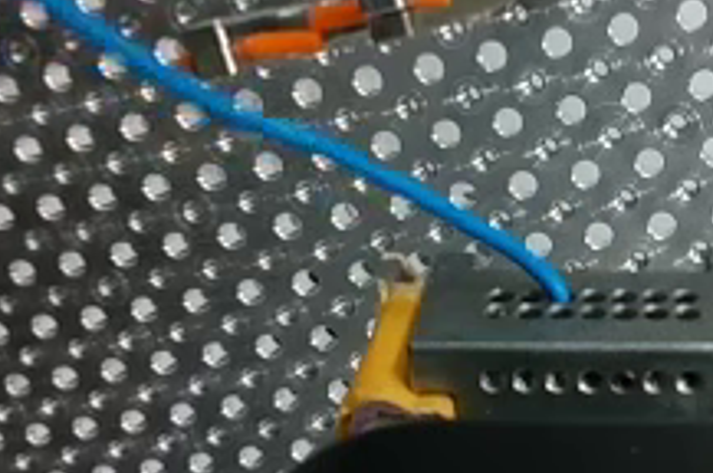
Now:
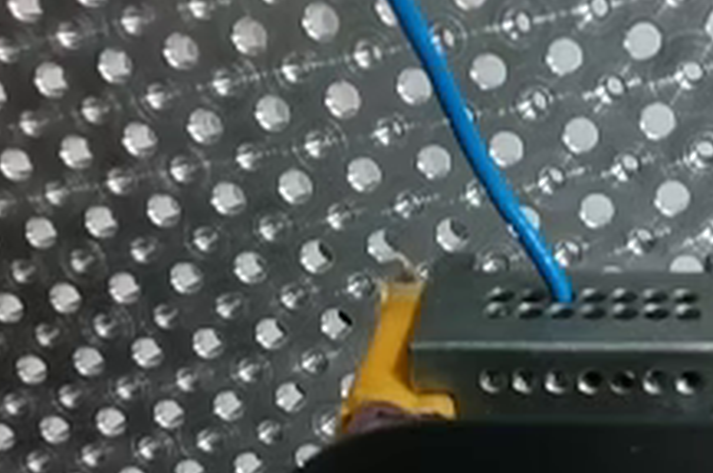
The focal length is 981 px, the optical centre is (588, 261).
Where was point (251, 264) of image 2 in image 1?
[251, 289]
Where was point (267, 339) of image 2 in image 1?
[266, 351]
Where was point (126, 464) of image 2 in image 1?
[146, 456]
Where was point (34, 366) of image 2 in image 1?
[67, 374]
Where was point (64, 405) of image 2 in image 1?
[92, 407]
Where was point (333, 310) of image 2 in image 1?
[321, 326]
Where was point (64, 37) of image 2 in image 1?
[91, 102]
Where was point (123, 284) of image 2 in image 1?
[143, 305]
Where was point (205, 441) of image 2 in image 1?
[213, 437]
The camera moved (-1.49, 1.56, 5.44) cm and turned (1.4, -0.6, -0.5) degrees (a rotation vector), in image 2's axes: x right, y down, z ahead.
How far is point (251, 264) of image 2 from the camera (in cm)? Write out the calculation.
In image 1: (251, 289)
Lens distortion: small
Corrected for the turn = (251, 289) rotated by (-1.4, 0.6, 0.5) degrees = (262, 310)
Parallax in y = 310 - 264 = 46 px
Pixels from centre = 310 - 261 = 49 px
Depth = (focal length * move down - pixels from centre * move ahead) / parallax = (981 * 1.56 - 49 * 5.44) / 46 = (1530.36 - 266.56) / 46 = 1263.8 / 46 = 27.5 cm
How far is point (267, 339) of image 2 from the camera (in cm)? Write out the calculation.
In image 1: (266, 351)
Lens distortion: small
Corrected for the turn = (266, 351) rotated by (-1.4, 0.6, 0.5) degrees = (276, 372)
Parallax in y = 372 - 339 = 33 px
Pixels from centre = 372 - 261 = 111 px
Depth = (focal length * move down - pixels from centre * move ahead) / parallax = (981 * 1.56 - 111 * 5.44) / 33 = (1530.36 - 603.84) / 33 = 926.52 / 33 = 28.1 cm
